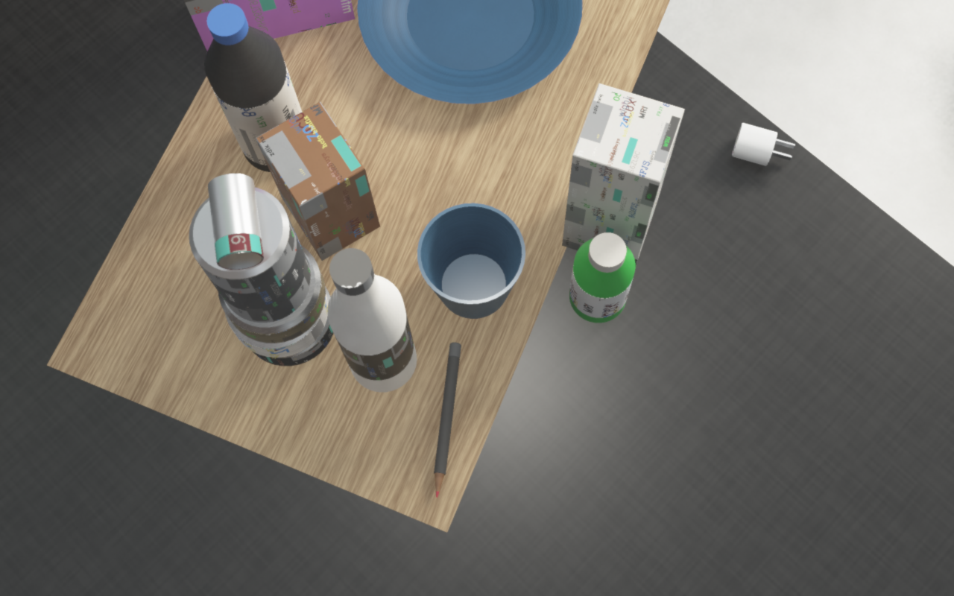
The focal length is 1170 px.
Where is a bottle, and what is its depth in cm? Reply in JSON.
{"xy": [370, 323], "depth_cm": 88.1}
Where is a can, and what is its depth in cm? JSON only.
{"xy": [265, 280], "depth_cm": 86.2}
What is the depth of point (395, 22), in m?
1.147
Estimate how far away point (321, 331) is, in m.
1.010
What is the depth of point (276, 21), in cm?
112.8
